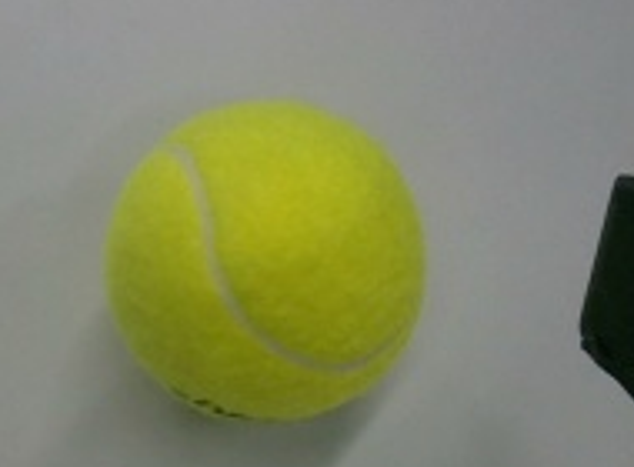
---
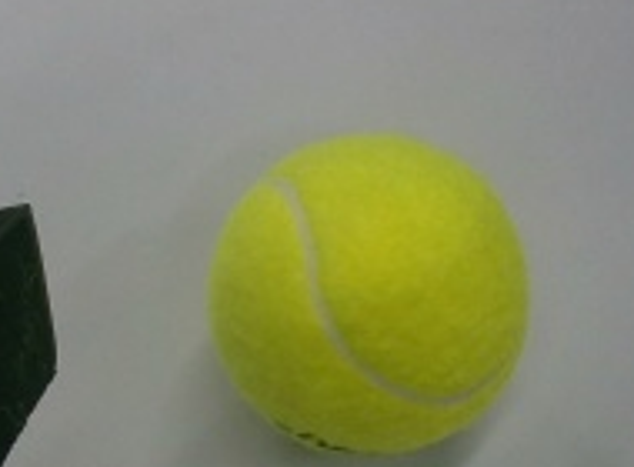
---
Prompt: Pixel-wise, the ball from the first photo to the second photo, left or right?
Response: Right.

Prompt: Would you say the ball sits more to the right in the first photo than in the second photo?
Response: No.

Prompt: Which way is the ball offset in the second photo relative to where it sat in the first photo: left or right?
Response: Right.

